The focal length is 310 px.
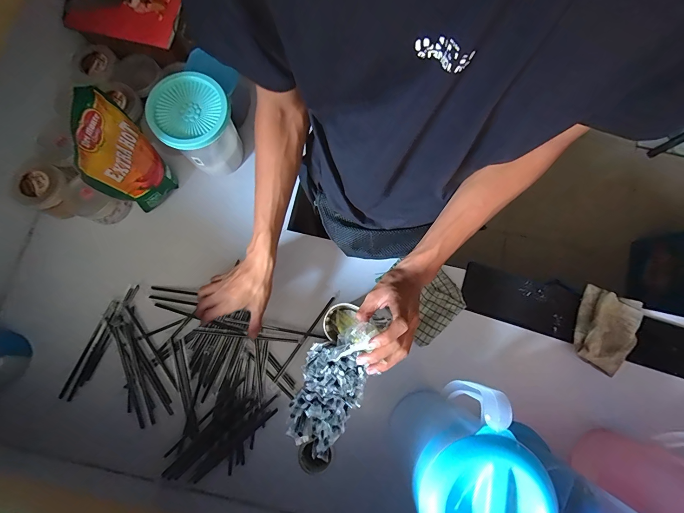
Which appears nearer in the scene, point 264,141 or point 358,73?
point 358,73

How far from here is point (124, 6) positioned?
0.579 metres

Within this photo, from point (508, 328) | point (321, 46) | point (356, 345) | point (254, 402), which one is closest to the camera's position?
point (321, 46)

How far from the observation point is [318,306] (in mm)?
617

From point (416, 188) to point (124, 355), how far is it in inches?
23.45

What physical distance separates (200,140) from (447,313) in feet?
1.775

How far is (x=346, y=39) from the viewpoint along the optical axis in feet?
0.822

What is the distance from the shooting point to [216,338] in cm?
58.5

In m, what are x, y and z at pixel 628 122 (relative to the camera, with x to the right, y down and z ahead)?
(0.249, -0.117, 0.270)

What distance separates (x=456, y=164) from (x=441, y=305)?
0.343 metres

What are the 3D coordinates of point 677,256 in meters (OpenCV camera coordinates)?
(1.409, -0.001, 1.305)

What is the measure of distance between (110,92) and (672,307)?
191.0 cm

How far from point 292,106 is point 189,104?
0.222 m

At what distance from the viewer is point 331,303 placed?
621mm

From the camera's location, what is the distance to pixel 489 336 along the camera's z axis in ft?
2.065

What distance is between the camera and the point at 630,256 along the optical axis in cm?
143.4

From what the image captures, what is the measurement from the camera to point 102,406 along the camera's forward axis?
575 mm

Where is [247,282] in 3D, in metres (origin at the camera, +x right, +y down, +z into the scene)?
(-0.149, 0.041, 0.493)

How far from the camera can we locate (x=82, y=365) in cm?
58.4

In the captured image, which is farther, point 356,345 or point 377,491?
point 377,491

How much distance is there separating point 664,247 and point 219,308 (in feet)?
6.045

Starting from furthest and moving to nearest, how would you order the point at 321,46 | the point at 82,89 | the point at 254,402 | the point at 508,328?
the point at 508,328, the point at 254,402, the point at 82,89, the point at 321,46

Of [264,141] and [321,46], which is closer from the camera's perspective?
[321,46]
